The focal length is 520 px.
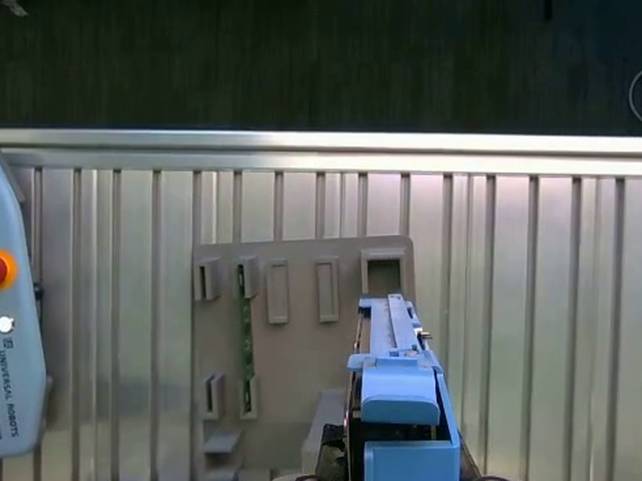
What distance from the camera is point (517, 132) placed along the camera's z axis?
1275 millimetres

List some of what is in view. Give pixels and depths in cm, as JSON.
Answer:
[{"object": "grey fixture plate", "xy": [288, 330], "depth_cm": 48.6}, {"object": "slatted metal table", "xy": [595, 305], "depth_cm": 46.7}]

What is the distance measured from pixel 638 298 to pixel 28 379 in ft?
1.86

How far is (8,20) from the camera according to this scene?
1412mm

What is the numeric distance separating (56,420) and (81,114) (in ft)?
3.51

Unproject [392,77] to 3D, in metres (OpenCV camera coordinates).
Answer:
(0.185, -0.416, 1.302)

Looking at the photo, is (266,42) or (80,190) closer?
(80,190)

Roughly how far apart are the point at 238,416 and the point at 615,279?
0.38 m

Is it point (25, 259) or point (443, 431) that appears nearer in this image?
point (443, 431)

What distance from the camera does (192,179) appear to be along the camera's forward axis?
19.83 inches

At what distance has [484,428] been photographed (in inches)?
19.06

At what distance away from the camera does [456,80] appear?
1.28m

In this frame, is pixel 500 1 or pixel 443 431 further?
pixel 500 1

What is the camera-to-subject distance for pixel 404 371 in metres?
0.12

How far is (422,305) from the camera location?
48.4 centimetres

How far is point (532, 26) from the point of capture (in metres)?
1.26

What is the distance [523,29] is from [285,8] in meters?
0.61

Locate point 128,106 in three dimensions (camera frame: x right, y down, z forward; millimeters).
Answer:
(-499, -351, 1381)
